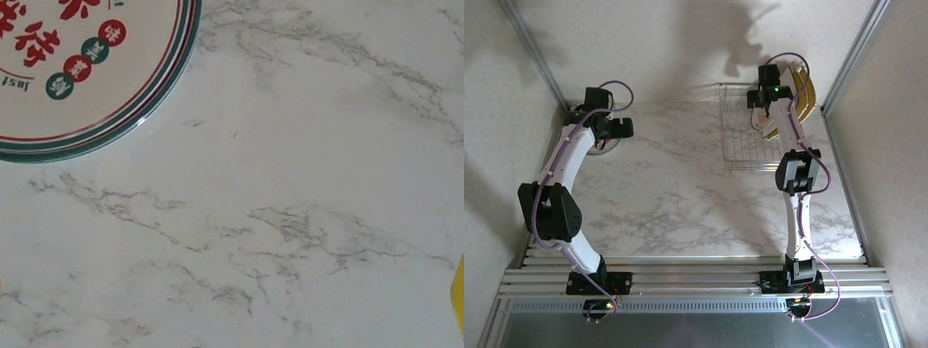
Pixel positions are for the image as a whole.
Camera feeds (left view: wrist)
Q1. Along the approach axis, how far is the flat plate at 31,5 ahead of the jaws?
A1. The forward offset of the flat plate at 31,5 from the gripper's fingertips along the approach axis is 20.4cm.

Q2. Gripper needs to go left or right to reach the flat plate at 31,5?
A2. Aligning the TCP with the flat plate at 31,5 requires a shift to the left.

